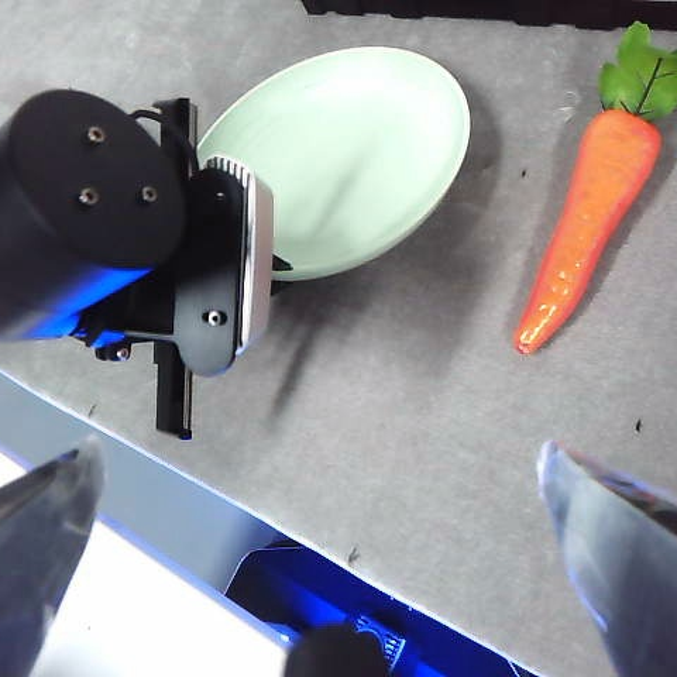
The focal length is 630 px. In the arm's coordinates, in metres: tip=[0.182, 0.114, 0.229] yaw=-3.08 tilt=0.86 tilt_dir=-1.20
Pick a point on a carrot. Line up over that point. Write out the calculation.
Carrot: at (584, 227)
Where the gripper would land: (471, 564)
Error right in the picture ≈ 0.078 m
Error up in the picture ≈ 0.161 m
Picture right, in the arm's axes = (cos(yaw), sin(yaw)) = (cos(-3.08), sin(-3.08)) = (-0.998, -0.062)
Picture up, in the arm's axes = (-sin(yaw), cos(yaw)) = (0.062, -0.998)
Move = error right * picture right + error up * picture up = 0.078 * (-0.998, -0.062) + 0.161 * (0.062, -0.998) = (-0.068, -0.166) m
New position = tip + move = (0.182, 0.114) + (-0.068, -0.166) = (0.114, -0.052) m
Distance to move = sqrt((-0.068)^2 + (-0.166)^2) = 0.179 m
Lined up before moving (within 0.02 m)? 0.179 >= 0.02, so no
